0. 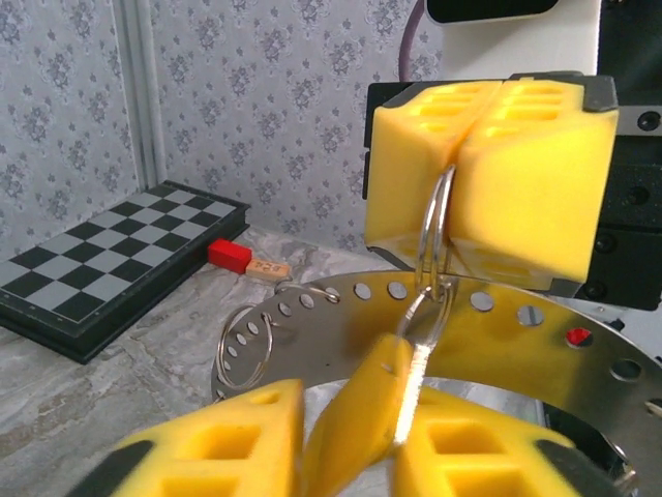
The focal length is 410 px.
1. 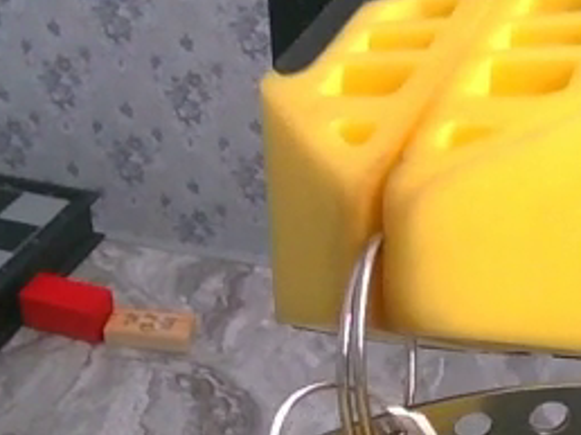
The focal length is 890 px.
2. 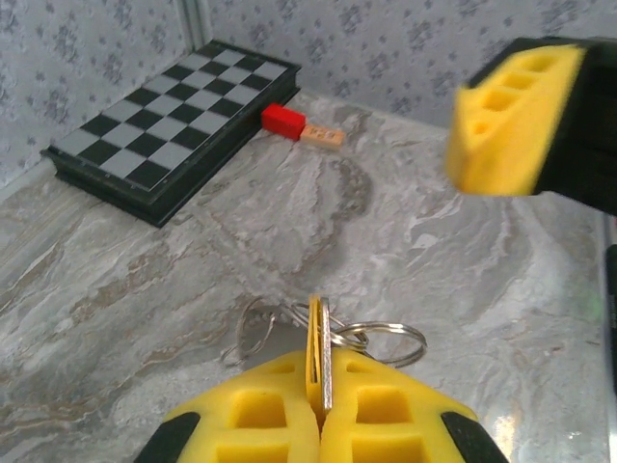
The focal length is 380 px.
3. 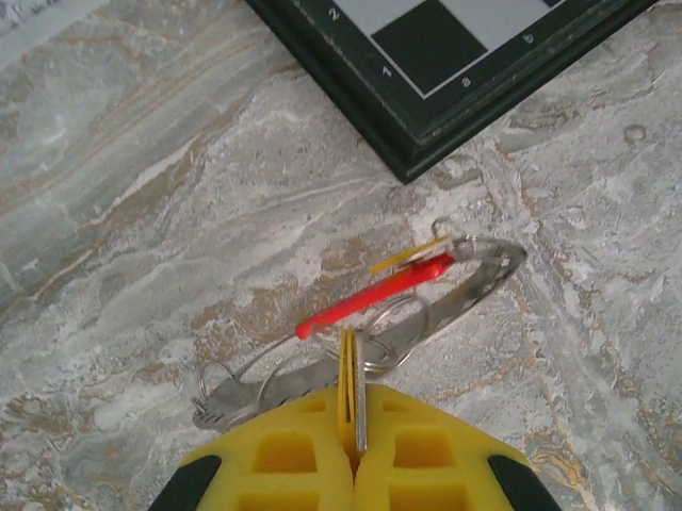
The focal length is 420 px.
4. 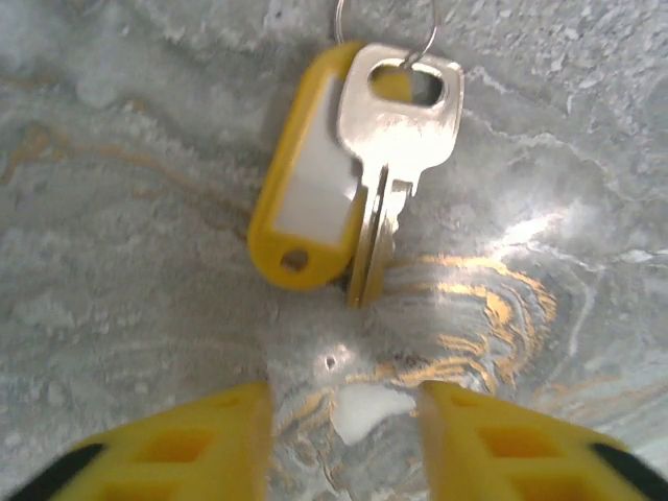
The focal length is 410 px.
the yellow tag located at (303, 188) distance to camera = 8 centimeters.
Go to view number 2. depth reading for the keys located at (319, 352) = 8 centimeters.
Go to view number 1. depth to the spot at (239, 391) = 59 centimeters.
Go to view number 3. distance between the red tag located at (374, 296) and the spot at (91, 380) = 14 centimeters.
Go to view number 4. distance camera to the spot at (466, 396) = 8 centimeters.
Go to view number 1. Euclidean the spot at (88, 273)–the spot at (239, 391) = 19 centimeters.
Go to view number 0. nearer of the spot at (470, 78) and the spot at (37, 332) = The spot at (470, 78).
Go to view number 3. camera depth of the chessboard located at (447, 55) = 19 centimeters.
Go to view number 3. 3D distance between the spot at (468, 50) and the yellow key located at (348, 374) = 17 centimeters.
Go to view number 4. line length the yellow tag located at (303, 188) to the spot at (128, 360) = 5 centimeters.
